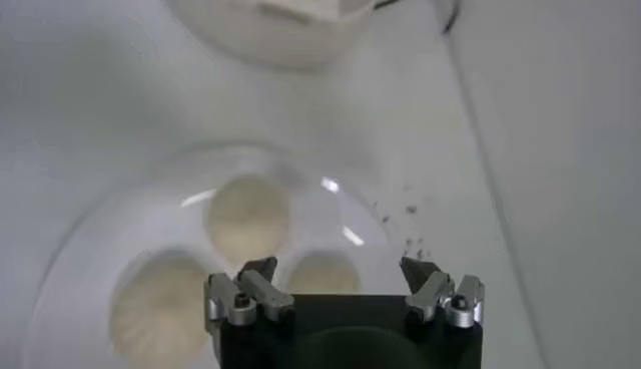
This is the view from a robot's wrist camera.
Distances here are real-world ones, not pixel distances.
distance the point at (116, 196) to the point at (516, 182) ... 18.1 in.
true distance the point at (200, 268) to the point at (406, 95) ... 12.2 in.
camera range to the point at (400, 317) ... 5.9 in.
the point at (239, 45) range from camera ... 14.3 in.
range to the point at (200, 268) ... 11.4 in.
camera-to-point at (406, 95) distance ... 16.4 in.
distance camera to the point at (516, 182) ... 17.1 in.
